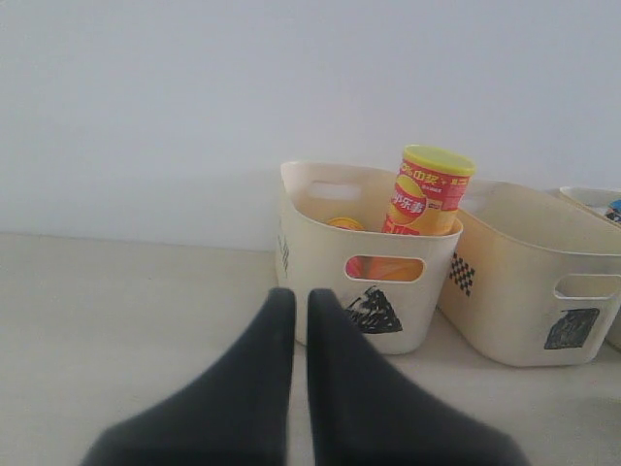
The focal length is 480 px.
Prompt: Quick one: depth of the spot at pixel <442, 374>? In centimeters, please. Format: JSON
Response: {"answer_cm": 47.7}

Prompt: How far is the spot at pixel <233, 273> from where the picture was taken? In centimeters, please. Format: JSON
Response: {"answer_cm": 62.2}

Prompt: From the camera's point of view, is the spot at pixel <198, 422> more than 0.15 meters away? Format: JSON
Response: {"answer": false}

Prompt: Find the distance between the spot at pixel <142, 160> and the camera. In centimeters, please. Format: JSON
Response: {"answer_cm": 62.5}

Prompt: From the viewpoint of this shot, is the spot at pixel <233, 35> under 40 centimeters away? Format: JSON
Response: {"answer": false}

